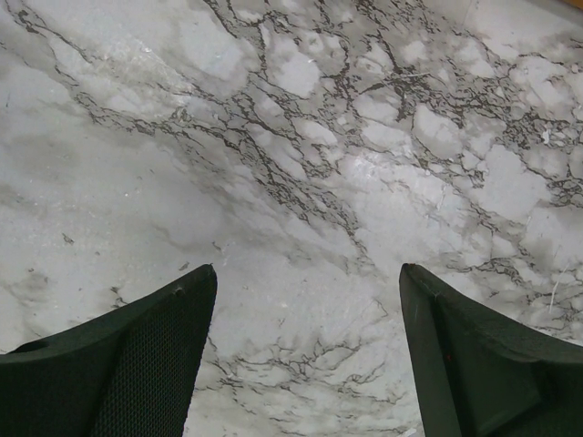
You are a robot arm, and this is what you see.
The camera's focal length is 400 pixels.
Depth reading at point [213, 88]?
0.199 m or so.
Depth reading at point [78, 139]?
0.192 m or so.
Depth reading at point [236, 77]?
0.200 m or so.
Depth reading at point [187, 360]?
0.119 m or so.
